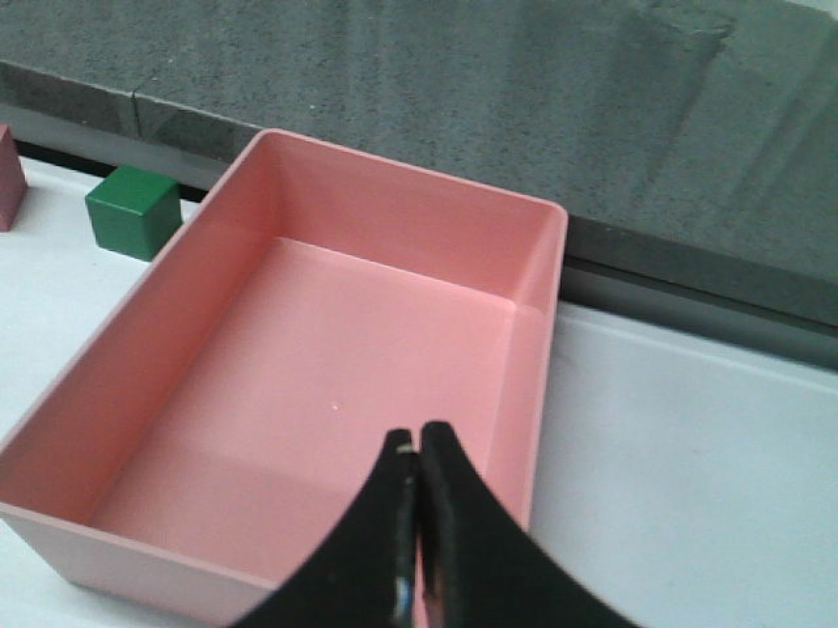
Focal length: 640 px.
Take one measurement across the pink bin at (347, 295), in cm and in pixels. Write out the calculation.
Actual size ≈ 23.7 cm
Opposite edges: (94, 336), (535, 453)
Size in the image = √((535 - 94)² + (453 - 336)²) = 456 px
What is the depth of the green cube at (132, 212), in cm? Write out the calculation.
Actual size ≈ 6.7 cm
Opposite edges: (120, 253), (145, 171)
Size in the image = √((145 - 120)² + (253 - 171)²) = 86 px
Distance from the camera = focal length · actual size / size in the image = 640 · 6.7 / 86 = 49.9 cm
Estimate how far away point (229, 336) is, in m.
0.47
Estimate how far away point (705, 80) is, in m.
0.69
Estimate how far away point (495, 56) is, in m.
0.65
